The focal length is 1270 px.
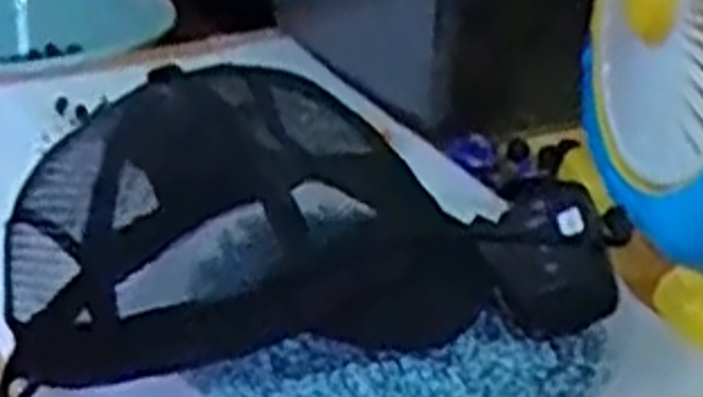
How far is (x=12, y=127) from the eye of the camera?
3.089 ft

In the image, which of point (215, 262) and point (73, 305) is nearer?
point (73, 305)

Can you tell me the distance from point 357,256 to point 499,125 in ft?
1.049

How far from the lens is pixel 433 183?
807mm

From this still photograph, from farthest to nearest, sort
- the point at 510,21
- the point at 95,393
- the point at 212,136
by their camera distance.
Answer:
1. the point at 510,21
2. the point at 212,136
3. the point at 95,393

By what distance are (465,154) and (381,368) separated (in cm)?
28.8

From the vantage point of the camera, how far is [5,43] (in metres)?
1.202

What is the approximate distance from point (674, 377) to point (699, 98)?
0.146m

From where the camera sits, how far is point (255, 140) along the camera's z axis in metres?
0.666

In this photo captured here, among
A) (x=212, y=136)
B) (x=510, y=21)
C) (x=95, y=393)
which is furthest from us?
(x=510, y=21)

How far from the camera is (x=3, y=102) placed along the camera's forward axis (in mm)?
930

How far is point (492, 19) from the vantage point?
2.625ft

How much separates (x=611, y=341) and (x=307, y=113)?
0.178 meters

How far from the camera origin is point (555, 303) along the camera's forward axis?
1.876 ft

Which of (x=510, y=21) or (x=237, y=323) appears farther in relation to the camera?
(x=510, y=21)

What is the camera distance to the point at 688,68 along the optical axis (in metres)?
0.654

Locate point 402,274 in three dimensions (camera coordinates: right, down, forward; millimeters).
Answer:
(23, 35, 582)

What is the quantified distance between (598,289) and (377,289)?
0.098 meters

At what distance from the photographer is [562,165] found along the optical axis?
0.823 metres

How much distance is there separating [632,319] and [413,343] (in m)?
0.101

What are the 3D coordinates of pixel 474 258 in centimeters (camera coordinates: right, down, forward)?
(5.6, 2.7, 58.6)

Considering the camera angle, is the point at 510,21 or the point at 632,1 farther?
the point at 510,21

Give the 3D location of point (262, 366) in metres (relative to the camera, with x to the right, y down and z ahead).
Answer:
(-0.040, 0.076, 0.569)
